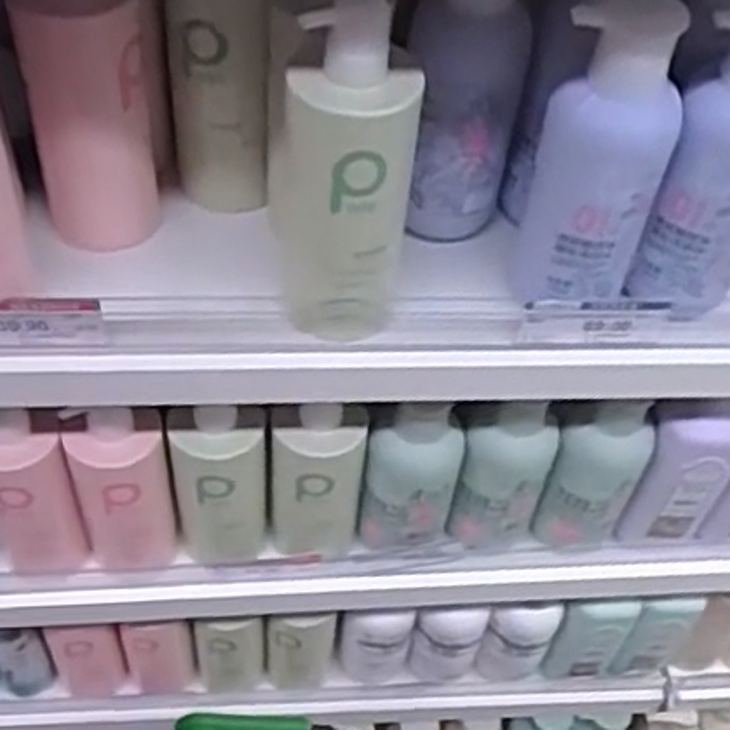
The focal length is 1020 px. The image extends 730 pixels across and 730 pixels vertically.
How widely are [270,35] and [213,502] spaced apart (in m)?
0.361

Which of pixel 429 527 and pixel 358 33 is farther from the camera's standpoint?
pixel 429 527

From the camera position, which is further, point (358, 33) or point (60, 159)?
point (60, 159)

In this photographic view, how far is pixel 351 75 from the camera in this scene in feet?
1.958

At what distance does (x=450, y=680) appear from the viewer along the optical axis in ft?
3.814

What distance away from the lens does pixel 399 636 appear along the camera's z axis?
3.601 ft

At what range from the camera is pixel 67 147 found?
0.709m

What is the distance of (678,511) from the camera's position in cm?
91.1

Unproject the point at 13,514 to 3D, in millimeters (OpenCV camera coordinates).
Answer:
(-285, 121, 808)

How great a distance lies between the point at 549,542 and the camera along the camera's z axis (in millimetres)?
934

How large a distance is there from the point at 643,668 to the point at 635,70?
798mm

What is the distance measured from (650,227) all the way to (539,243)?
3.19 inches

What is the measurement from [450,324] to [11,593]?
46.3 centimetres

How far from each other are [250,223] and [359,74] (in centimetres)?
21.2

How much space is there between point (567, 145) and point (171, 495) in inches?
16.77

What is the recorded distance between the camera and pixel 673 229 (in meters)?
0.698

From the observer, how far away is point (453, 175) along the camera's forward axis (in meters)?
0.729

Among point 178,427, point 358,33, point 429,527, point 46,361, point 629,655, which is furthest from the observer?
point 629,655

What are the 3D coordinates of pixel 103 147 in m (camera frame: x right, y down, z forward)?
(-0.175, -0.142, 0.705)

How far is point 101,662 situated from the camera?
1123 millimetres

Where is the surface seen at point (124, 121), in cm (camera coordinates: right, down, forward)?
(-15.7, -15.5, 69.2)

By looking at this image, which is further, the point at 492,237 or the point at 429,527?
the point at 429,527

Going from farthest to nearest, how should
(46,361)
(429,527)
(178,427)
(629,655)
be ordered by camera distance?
(629,655) → (429,527) → (178,427) → (46,361)
